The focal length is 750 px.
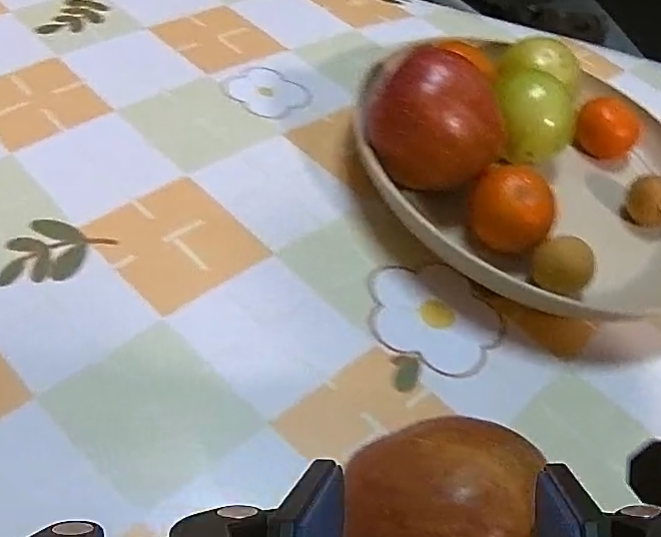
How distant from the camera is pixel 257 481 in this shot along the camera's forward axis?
231 mm

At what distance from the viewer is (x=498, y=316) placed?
30.2 centimetres

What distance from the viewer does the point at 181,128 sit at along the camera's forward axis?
335 millimetres

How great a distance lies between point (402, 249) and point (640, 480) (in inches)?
5.99

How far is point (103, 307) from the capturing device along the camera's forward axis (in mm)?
262

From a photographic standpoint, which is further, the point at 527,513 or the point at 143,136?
the point at 143,136

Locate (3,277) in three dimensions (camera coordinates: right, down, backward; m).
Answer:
(-0.122, 0.002, -0.261)

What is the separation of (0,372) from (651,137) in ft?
1.147

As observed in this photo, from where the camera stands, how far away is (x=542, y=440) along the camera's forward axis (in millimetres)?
265

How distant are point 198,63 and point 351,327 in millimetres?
174

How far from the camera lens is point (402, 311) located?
0.959 ft

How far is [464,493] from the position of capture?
17.7cm

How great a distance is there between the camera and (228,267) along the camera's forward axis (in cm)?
28.7

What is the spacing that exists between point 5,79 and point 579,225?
0.288m

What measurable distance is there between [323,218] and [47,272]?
0.383 ft

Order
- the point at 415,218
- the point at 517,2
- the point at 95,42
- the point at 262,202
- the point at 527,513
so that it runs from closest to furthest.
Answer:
the point at 527,513 < the point at 415,218 < the point at 262,202 < the point at 95,42 < the point at 517,2

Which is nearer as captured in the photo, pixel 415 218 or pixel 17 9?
pixel 415 218

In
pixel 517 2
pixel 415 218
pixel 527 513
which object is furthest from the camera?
pixel 517 2

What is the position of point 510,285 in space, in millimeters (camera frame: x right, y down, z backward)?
(69, 6, -283)

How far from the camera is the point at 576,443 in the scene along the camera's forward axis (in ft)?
0.874

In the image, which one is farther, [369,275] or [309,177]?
[309,177]

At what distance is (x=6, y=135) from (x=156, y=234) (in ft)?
0.297

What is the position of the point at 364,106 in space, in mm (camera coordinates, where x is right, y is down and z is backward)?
(14, -73, -332)
